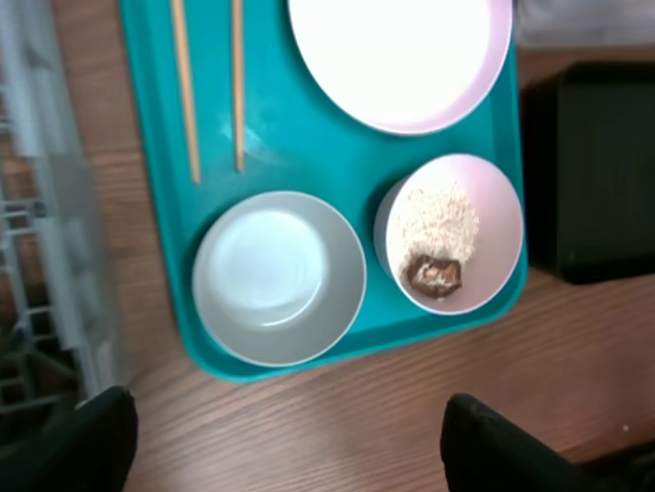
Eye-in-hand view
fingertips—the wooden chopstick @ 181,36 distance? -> 291 mm
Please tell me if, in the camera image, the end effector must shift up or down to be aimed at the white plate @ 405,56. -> up
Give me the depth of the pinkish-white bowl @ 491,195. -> 363 mm
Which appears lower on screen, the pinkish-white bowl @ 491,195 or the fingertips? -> the fingertips
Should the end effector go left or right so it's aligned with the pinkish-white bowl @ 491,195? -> right
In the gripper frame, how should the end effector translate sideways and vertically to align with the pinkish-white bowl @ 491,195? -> right by 162 mm / down by 47 mm
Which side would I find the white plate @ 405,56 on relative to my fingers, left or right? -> right
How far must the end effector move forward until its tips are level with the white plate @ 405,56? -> 316 mm
